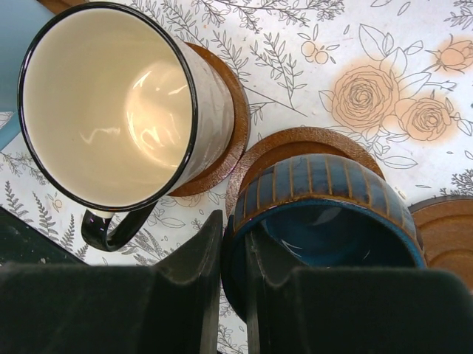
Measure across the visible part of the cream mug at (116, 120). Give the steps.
True size: about 8.9 cm
Opposite edges: (37, 35), (178, 186)
Size in pixels = sqrt((178 - 37)^2 + (186 - 35)^2) = 207 px
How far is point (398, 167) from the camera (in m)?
0.191
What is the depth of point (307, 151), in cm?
19.3
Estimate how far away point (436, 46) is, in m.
0.173
